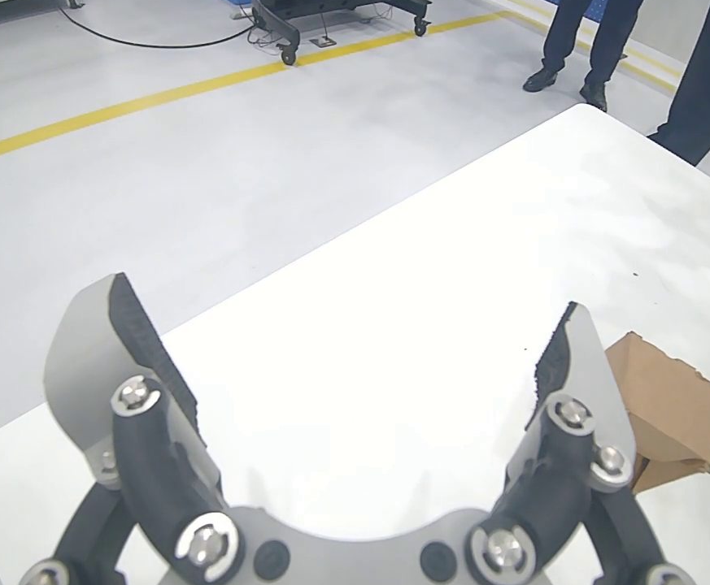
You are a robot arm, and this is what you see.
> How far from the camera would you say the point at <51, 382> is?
8.1 centimetres
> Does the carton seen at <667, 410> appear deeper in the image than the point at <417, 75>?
No
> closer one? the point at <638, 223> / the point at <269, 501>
The point at <269, 501>
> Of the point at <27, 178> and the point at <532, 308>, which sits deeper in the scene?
The point at <27, 178>
